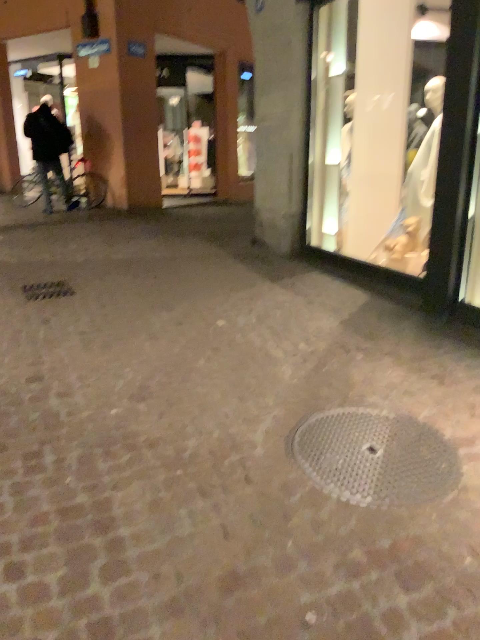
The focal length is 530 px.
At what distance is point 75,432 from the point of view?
2445 millimetres

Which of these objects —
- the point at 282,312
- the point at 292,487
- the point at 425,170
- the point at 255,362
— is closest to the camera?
the point at 292,487

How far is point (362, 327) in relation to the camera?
373 cm

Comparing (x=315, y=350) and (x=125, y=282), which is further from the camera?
(x=125, y=282)

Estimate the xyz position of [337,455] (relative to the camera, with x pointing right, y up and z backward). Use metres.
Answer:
(0.43, -0.62, -2.32)

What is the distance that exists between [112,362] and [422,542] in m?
1.98

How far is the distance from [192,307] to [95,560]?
251cm

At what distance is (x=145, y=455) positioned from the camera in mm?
2301

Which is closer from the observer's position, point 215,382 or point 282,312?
point 215,382

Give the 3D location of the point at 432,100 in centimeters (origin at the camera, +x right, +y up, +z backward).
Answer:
(125, 138, -344)

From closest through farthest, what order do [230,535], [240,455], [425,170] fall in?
[230,535] → [240,455] → [425,170]

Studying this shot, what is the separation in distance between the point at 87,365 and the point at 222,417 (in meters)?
0.99

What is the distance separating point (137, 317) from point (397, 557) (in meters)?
2.59

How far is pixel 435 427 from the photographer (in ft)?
8.30

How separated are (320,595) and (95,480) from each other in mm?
987

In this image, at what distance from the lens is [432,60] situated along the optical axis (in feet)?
11.2

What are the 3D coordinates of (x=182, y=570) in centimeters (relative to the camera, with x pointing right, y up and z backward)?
(-18, -83, -171)

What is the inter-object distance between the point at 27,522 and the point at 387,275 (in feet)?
10.5

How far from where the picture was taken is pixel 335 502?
2.03 m

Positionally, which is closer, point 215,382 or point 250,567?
point 250,567

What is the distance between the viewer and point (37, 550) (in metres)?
1.77

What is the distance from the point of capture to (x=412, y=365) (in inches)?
125

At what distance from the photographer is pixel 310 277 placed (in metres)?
4.95
